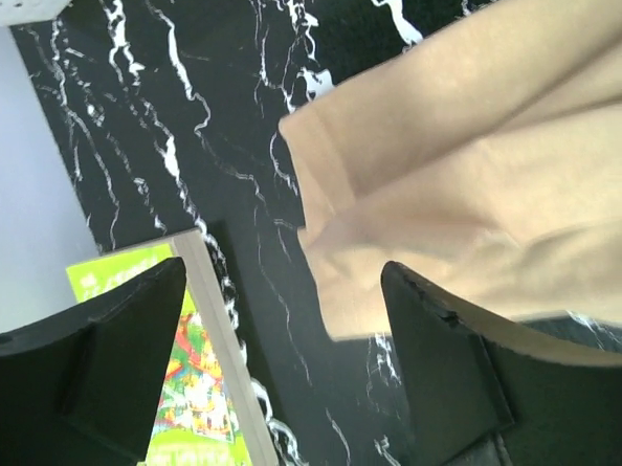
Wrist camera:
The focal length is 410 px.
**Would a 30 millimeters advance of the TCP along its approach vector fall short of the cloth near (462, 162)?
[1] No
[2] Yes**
2

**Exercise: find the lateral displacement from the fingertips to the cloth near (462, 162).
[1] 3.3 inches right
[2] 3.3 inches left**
1

